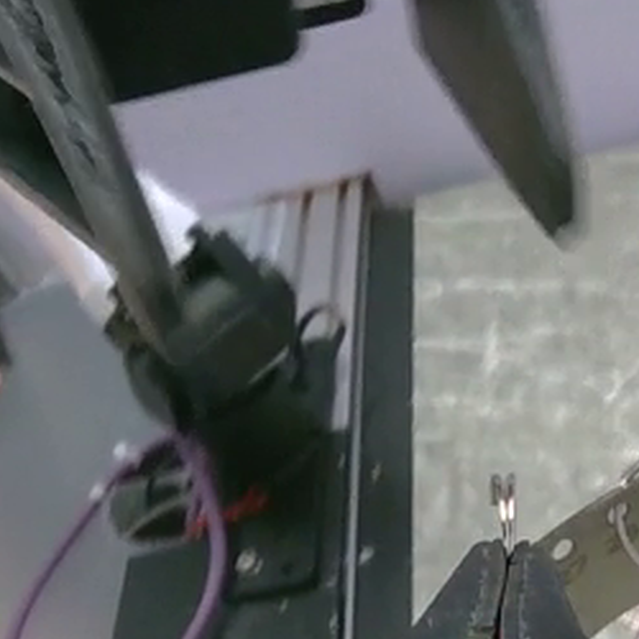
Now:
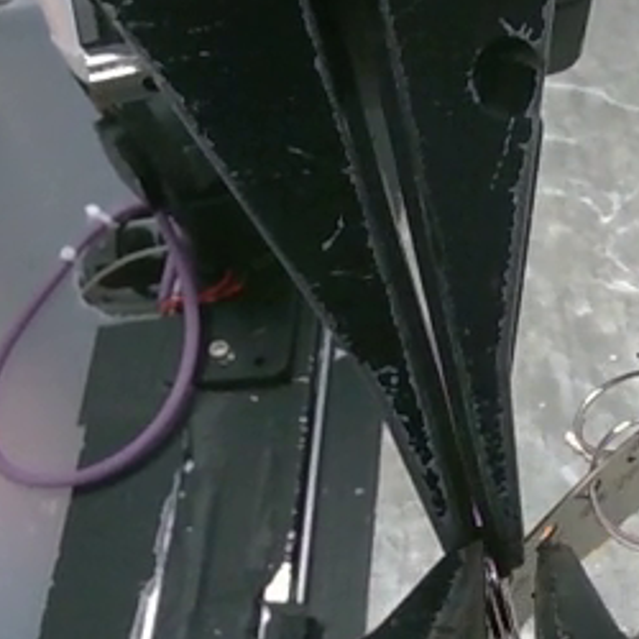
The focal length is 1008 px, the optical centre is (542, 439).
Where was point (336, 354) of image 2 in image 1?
[361, 556]
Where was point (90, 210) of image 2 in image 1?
[118, 450]
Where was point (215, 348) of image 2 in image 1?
[243, 562]
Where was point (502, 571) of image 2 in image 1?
moved
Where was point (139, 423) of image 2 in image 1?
out of view
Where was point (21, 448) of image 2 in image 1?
out of view
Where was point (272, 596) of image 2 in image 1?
out of view
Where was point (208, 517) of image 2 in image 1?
out of view
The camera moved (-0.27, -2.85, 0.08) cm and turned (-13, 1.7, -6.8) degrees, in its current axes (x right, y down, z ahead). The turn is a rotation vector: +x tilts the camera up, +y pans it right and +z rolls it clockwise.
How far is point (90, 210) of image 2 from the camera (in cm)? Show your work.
In image 1: (118, 450)
Lens distortion: small
Without the rotation = (118, 450) rotated by (13, -1.7, 6.8) degrees = (85, 162)
Shift in y = 162 - 210 = -48 px
Pixels from centre = 162 - 439 = -277 px
Depth = (focal length * move down - pixels from centre * move ahead) / shift = (1008 * (-2.85) - (-277) * 0.08) / (-48) = (-2872.8 - (-22.16)) / (-48) = -2850.64 / (-48) = 59.4 cm
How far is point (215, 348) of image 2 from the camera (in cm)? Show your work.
In image 1: (243, 562)
Lens distortion: small
Without the rotation = (243, 562) rotated by (13, -1.7, 6.8) degrees = (210, 294)
Shift in y = 294 - 348 = -54 px
Pixels from centre = 294 - 439 = -145 px
Depth = (focal length * move down - pixels from centre * move ahead) / shift = (1008 * (-2.85) - (-145) * 0.08) / (-54) = (-2872.8 - (-11.6)) / (-54) = -2861.2 / (-54) = 53.0 cm
